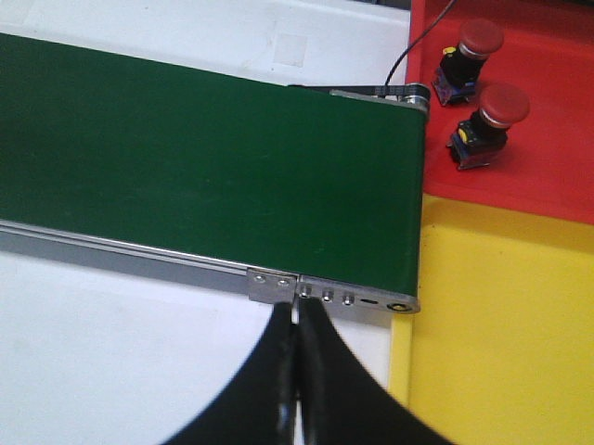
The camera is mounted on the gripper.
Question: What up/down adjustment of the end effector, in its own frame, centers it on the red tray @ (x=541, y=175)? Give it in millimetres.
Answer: 46 mm down.

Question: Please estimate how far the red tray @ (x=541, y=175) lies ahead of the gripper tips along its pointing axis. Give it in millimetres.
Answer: 309 mm.

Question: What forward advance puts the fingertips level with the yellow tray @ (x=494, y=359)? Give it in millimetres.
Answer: 187 mm.

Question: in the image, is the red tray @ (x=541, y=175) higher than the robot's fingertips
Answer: Yes.

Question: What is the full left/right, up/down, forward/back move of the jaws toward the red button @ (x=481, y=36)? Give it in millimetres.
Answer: 152 mm right; 73 mm up; 318 mm forward.

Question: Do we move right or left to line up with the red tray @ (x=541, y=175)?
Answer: Right.

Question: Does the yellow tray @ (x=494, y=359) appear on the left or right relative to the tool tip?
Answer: Right.

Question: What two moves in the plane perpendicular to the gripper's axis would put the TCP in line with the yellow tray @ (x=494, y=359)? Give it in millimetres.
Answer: 145 mm right; 153 mm down.

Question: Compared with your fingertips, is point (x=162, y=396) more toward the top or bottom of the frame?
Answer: Bottom.

